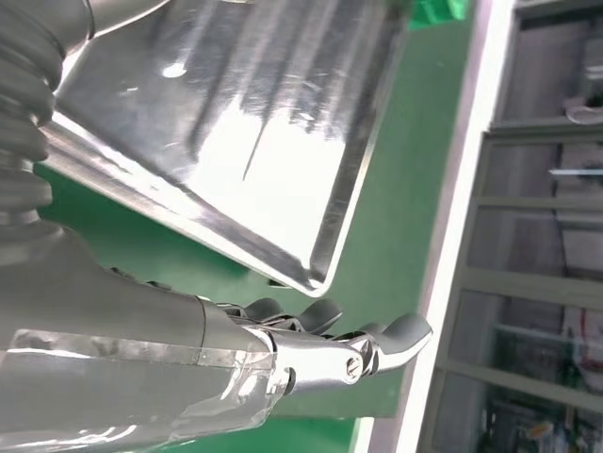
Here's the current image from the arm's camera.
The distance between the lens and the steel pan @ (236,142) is 10.2 inches.
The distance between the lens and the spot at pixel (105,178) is 7.6 inches.
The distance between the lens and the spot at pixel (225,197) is 9.9 inches.
